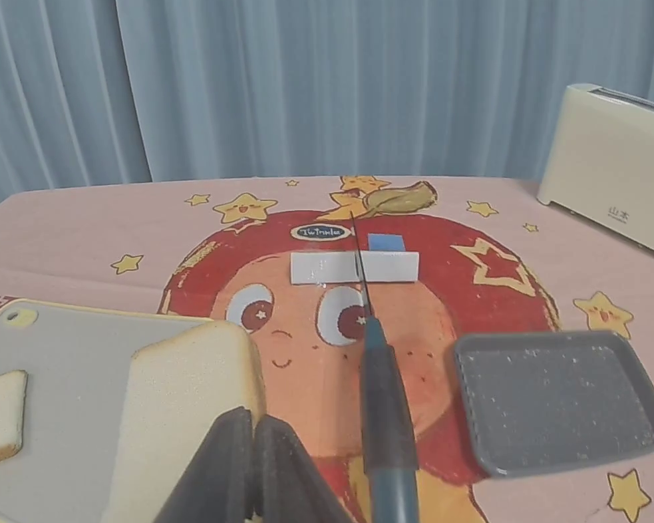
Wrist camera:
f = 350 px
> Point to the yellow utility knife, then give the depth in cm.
yellow utility knife not found
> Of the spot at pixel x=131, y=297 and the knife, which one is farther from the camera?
the spot at pixel x=131, y=297
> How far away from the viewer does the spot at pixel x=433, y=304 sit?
29.9 cm
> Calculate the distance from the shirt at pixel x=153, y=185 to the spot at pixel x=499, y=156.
not visible
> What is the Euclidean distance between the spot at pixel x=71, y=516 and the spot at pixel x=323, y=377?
18.4 cm
